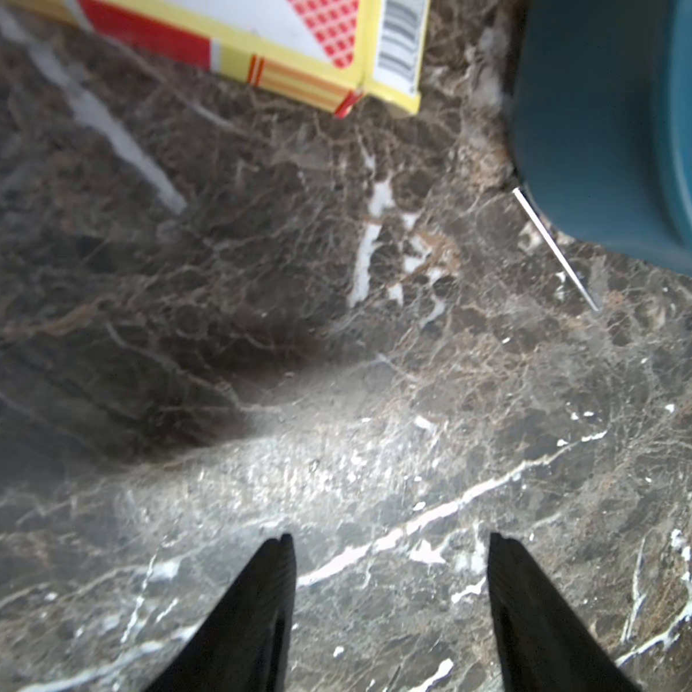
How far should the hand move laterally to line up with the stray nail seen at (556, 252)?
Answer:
right 2.6 inches
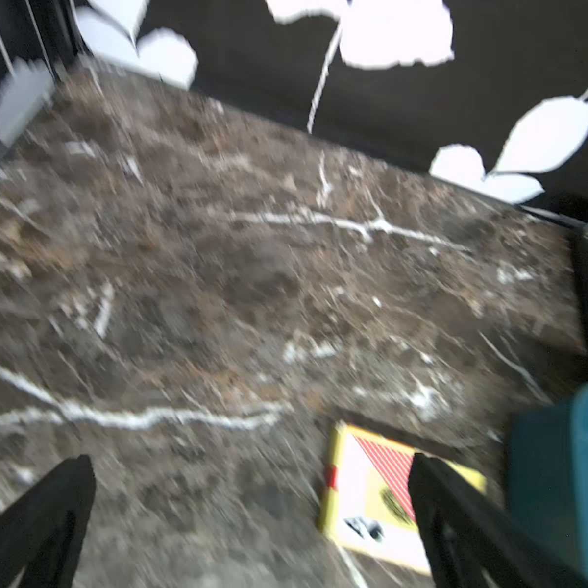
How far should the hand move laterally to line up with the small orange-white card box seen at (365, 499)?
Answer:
right 2.9 inches
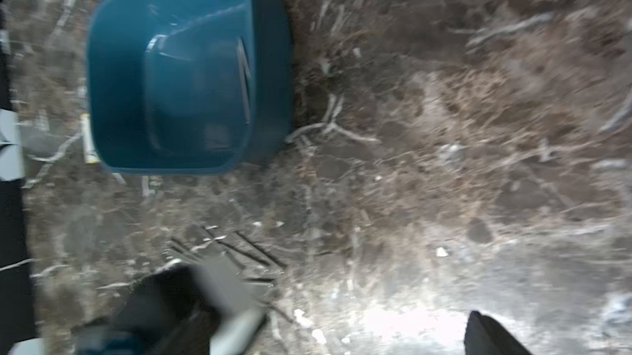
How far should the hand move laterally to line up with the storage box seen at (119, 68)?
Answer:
left 9.8 inches
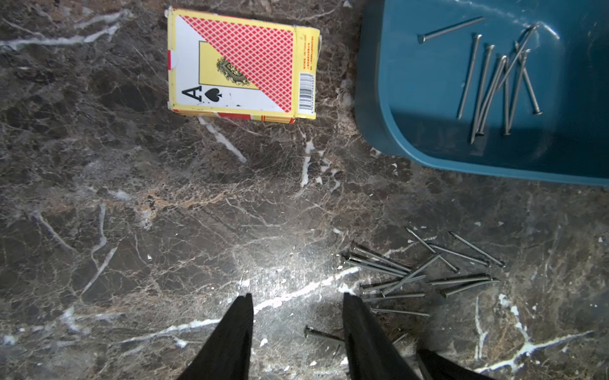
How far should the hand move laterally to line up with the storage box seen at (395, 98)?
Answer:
right 3.5 inches
